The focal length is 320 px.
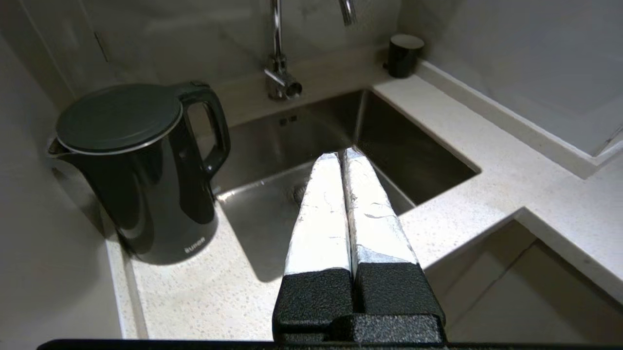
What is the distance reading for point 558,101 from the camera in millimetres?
640

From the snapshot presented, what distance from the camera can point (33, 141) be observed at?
318 millimetres

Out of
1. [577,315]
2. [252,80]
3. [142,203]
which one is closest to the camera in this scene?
[142,203]

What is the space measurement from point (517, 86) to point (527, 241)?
343mm

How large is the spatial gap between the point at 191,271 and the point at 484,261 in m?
0.643

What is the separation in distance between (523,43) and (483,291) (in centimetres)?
57.7

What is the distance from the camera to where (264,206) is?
82.9cm

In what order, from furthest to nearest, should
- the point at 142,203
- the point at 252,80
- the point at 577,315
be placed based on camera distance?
the point at 252,80, the point at 577,315, the point at 142,203

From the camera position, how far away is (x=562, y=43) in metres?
0.596

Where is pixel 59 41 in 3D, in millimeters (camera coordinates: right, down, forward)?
(-428, -239, 532)

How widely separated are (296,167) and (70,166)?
0.576 metres

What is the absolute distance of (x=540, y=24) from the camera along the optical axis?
61.4cm

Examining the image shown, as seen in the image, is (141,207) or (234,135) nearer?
(141,207)

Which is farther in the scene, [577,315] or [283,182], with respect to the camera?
[283,182]

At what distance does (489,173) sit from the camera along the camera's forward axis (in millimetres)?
642

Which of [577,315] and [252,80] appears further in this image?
[252,80]

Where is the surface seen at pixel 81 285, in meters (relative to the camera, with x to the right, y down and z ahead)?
(-0.220, 0.100, 0.301)

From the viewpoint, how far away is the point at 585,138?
2.050 feet

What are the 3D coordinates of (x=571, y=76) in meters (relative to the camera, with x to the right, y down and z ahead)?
(0.503, -0.205, 0.605)

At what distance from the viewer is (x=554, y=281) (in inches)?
23.38

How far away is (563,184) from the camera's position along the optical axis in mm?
626

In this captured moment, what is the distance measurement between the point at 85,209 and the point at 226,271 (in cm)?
20.1

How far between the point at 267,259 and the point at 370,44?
668mm
